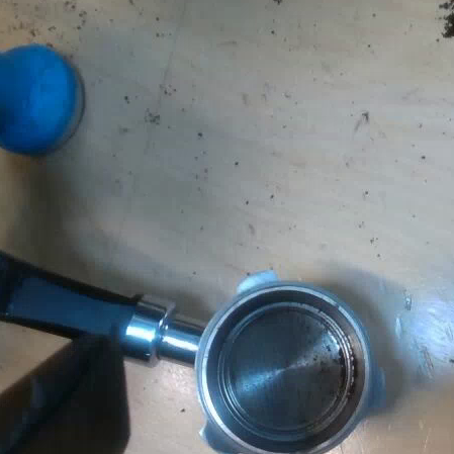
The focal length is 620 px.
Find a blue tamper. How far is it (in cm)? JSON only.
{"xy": [27, 96], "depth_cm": 27.5}
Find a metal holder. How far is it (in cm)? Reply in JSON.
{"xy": [283, 383], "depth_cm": 23.9}
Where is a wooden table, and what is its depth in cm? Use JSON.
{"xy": [315, 159], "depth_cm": 25.4}
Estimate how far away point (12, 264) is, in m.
0.244
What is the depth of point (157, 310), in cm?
24.5
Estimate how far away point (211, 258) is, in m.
0.262
